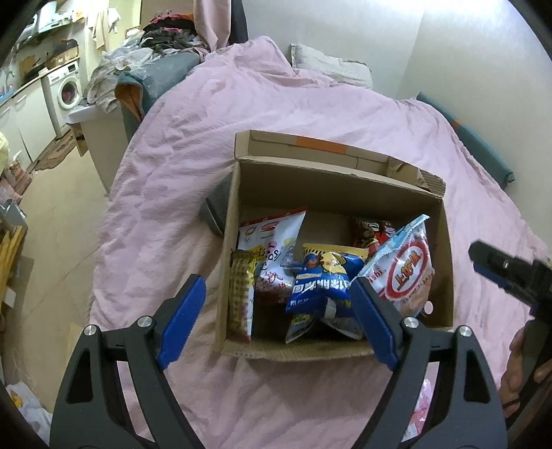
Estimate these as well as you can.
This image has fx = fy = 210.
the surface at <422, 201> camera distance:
24.2 cm.
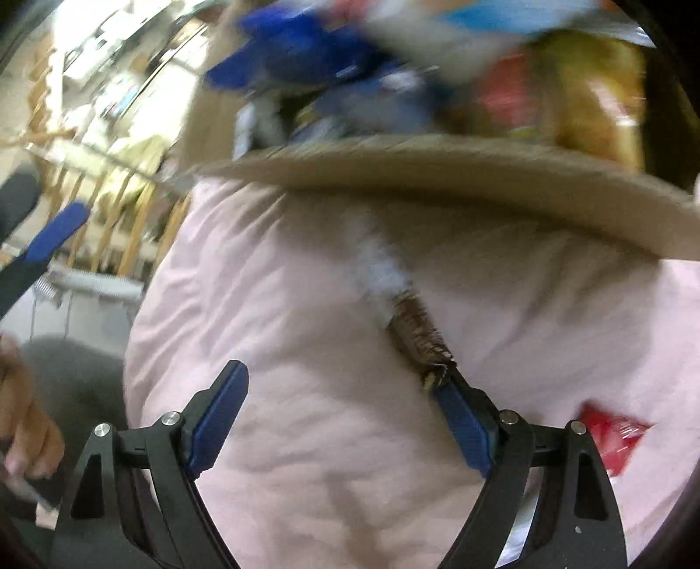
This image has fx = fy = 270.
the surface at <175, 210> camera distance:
124.1 cm.
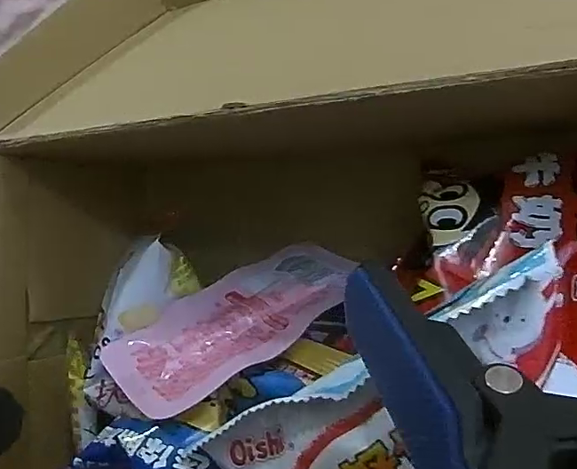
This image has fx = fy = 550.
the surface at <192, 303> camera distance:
22.0 cm.
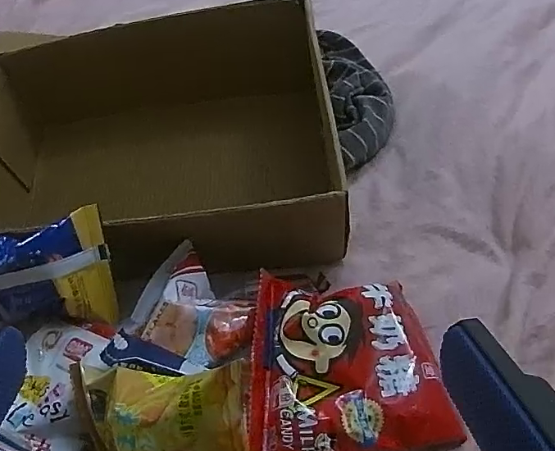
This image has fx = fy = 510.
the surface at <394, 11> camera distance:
63.9 cm.
